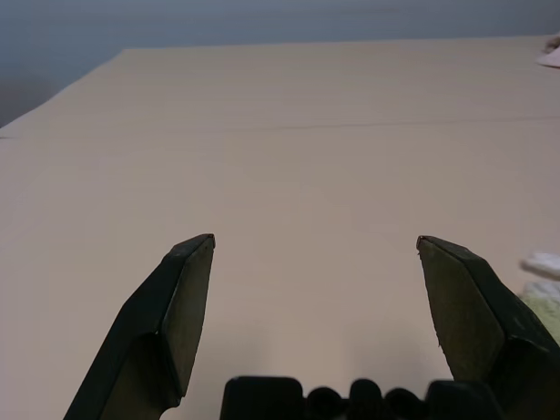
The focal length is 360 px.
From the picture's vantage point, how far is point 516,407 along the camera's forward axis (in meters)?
0.073

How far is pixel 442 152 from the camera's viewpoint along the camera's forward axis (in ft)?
1.221

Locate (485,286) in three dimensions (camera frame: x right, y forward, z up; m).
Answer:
(0.050, 0.086, -0.019)

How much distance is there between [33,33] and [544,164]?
1.165m

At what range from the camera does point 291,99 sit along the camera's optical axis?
52.4cm

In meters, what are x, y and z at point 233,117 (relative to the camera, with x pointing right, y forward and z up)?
(-0.061, 0.472, 0.121)

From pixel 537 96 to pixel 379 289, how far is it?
1.626 ft

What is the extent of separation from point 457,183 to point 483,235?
76mm

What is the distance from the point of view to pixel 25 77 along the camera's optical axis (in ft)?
3.306

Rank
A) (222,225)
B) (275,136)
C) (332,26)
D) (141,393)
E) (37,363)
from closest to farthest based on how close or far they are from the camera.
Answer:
(141,393)
(37,363)
(222,225)
(275,136)
(332,26)

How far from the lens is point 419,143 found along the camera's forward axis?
0.392 metres

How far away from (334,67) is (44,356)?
0.651m

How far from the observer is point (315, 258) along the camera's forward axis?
9.48 inches

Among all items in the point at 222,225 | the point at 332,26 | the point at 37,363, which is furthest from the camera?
the point at 332,26

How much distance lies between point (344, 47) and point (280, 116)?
1.569 ft

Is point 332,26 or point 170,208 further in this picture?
point 332,26

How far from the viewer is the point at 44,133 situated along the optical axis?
442 millimetres

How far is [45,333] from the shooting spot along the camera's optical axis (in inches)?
7.70

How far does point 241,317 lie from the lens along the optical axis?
19.7 cm

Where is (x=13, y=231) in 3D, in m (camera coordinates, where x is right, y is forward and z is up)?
(-0.205, 0.274, -0.017)

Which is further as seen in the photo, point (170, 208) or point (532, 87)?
point (532, 87)

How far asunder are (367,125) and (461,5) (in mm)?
694

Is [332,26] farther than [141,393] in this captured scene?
Yes
